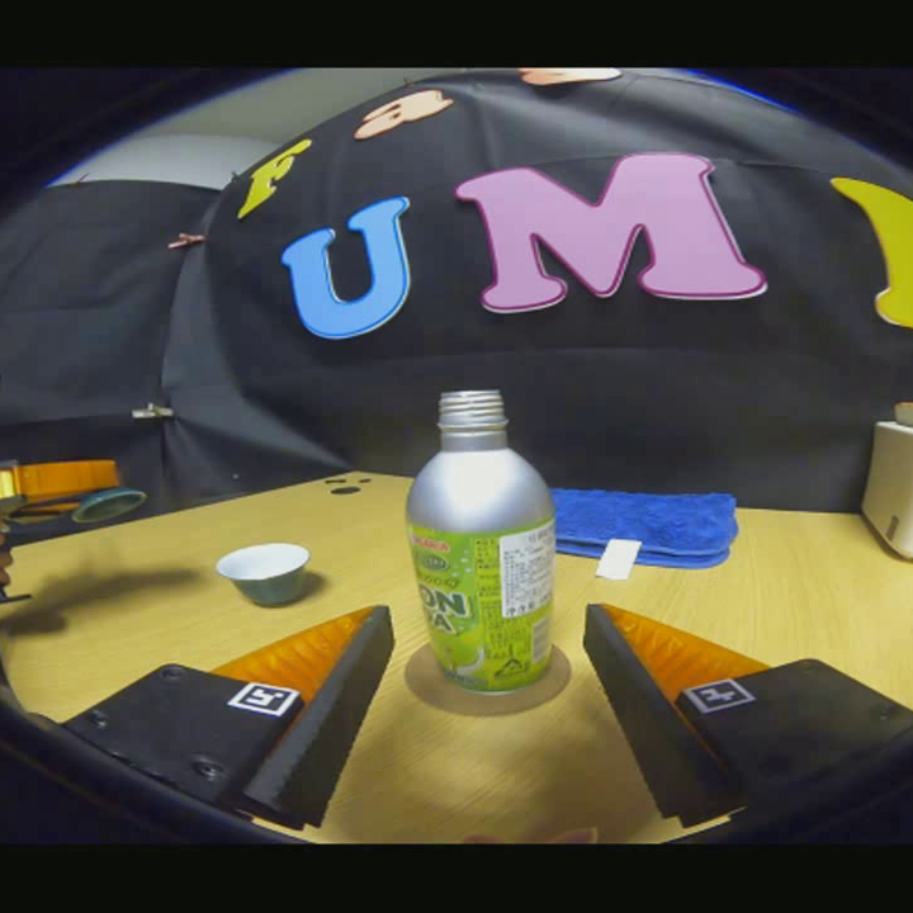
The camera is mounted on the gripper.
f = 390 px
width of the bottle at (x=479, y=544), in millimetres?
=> 61mm
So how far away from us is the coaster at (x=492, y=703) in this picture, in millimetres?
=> 178mm
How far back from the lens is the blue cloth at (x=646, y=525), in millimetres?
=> 372mm
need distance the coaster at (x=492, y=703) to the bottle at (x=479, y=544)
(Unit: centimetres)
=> 11.3cm
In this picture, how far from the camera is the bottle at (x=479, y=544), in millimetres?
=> 148mm
